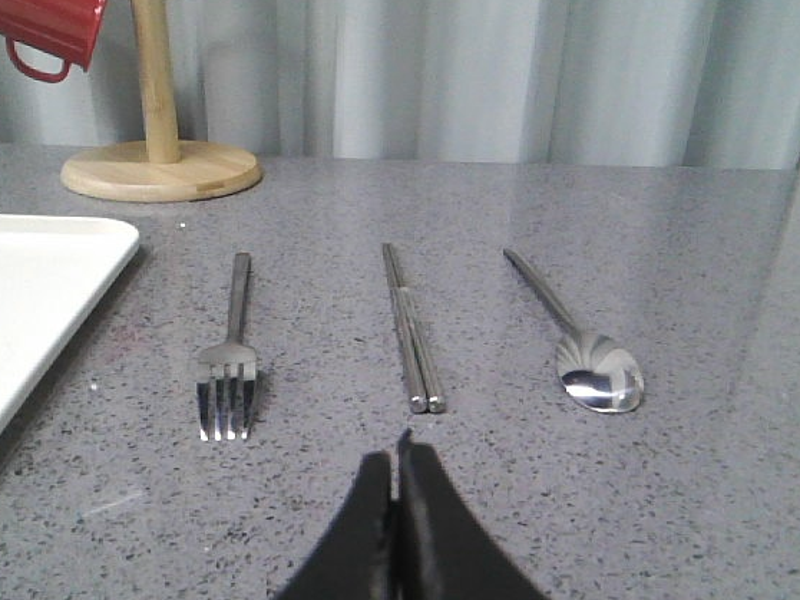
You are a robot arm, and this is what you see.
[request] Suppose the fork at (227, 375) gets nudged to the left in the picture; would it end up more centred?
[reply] no
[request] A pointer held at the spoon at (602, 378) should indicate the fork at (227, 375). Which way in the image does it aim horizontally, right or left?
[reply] left
